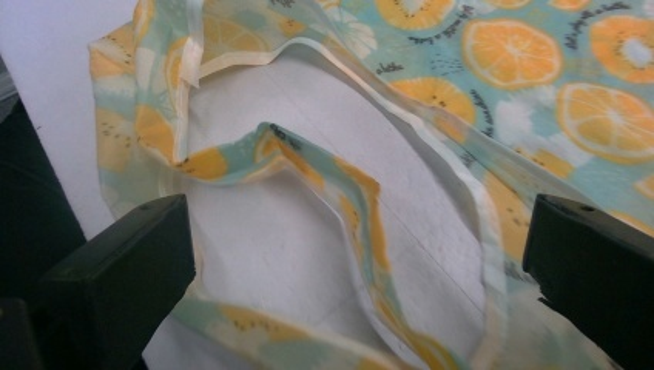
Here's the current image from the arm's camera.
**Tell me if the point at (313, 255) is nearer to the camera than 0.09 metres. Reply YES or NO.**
NO

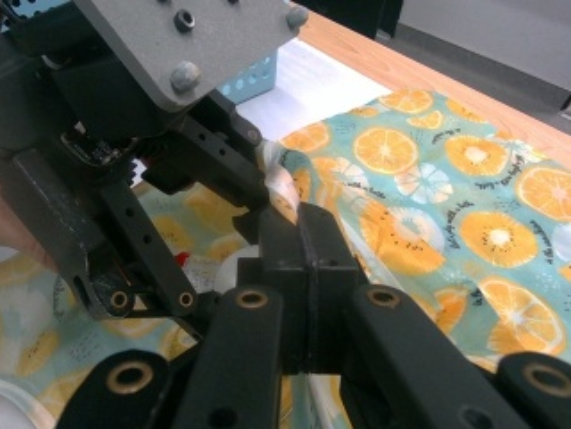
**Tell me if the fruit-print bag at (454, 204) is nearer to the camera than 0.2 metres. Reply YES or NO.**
NO

